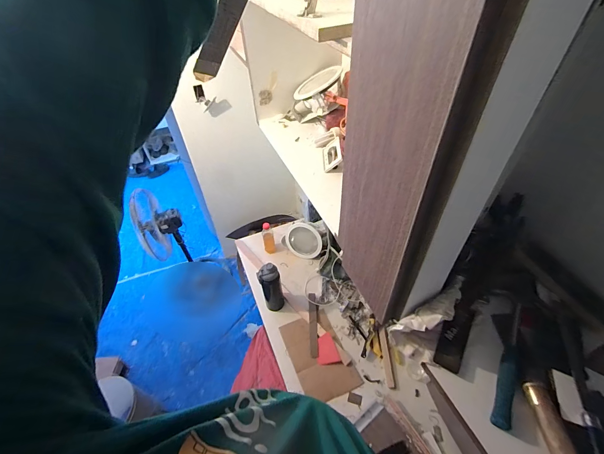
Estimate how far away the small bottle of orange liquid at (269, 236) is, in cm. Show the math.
Edge pixels: (266, 222), (270, 254)
Real size ≈ 15.5 cm
Size in the image = √((270 - 266)² + (254 - 222)²) = 32 px
Focal length ≈ 300 px
Depth = focal length · real size / size in the image = 300 · 15.5 / 32 = 145.3 cm
